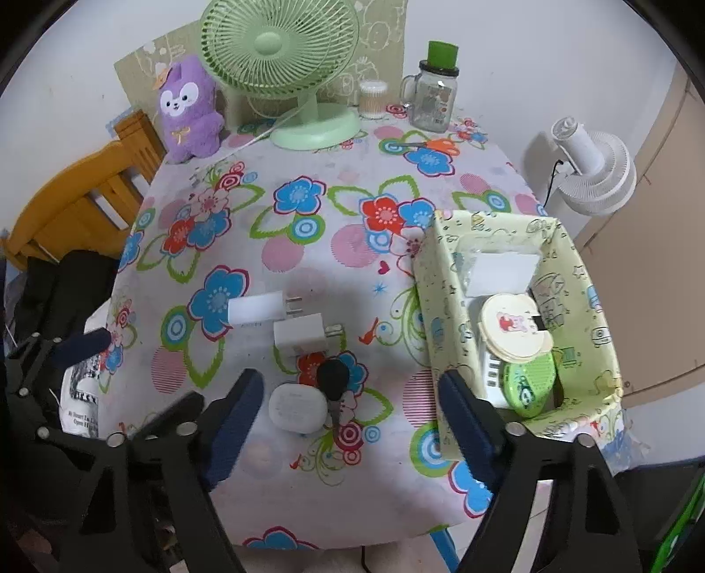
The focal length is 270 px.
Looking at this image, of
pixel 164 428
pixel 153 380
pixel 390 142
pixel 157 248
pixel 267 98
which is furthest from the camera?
pixel 390 142

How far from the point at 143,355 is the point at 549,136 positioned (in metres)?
1.109

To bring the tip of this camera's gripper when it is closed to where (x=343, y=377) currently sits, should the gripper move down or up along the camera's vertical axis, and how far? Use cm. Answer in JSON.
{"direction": "down", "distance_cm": 3.6}

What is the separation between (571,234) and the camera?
3.486ft

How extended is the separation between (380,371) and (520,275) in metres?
0.170

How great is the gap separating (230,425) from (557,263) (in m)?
0.300

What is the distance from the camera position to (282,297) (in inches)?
9.58

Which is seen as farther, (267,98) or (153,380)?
(267,98)

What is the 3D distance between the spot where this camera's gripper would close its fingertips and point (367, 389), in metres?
0.131

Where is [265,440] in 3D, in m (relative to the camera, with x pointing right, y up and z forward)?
(-0.082, -0.134, 0.230)

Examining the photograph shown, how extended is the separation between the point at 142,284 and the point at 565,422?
1.663 feet

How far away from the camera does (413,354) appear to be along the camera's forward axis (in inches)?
10.36

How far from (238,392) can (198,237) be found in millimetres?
331

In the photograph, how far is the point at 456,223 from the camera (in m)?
0.220

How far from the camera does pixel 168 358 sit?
0.870 ft

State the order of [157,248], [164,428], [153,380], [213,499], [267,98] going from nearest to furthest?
[164,428] → [213,499] → [153,380] → [267,98] → [157,248]

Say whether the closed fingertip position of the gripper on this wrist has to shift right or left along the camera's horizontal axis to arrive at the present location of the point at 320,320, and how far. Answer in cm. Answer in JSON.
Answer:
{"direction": "left", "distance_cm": 2.7}

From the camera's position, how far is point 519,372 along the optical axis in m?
0.207

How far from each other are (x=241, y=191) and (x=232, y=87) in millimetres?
172

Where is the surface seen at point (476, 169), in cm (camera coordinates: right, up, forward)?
(21.5, 22.4, 38.6)

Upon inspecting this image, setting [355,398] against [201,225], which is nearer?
[355,398]

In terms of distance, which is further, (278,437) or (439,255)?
(278,437)

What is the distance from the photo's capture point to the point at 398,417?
0.780 feet

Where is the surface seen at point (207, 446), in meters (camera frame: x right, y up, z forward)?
(-0.042, -0.042, 0.063)

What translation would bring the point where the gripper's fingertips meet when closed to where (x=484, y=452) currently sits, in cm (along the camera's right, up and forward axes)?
(3.9, -0.9, -6.4)

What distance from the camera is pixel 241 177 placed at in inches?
15.38

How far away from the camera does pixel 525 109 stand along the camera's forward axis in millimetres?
487
